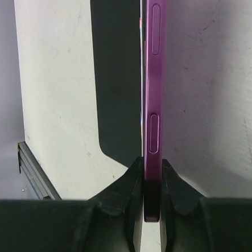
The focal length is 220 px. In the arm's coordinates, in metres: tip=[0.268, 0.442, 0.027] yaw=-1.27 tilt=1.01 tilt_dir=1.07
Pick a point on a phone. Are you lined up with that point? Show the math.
Phone: at (151, 85)
Spot straight below the gripper: (170, 158)
Gap right in the picture ≈ 0.033 m (measured in the arm's xy plane; from this camera angle, the point appears left of the landing spot)
Gap up in the picture ≈ 0.050 m
Picture right, in the arm's axes = (cos(yaw), sin(yaw)) = (cos(-1.27), sin(-1.27)) = (0.296, -0.955)
Picture up, in the arm's axes = (-sin(yaw), cos(yaw)) = (0.955, 0.296)
Move = gap right × picture right + gap up × picture up = 0.033 × (0.296, -0.955) + 0.050 × (0.955, 0.296) = (0.058, -0.017) m
Goal = tip + move = (0.268, 0.442) + (0.058, -0.017) = (0.326, 0.425) m
Length of the move = √(0.058² + (-0.017)²) = 0.060 m
Lined up (within 0.02 m)? 0.060 ≥ 0.02, so no
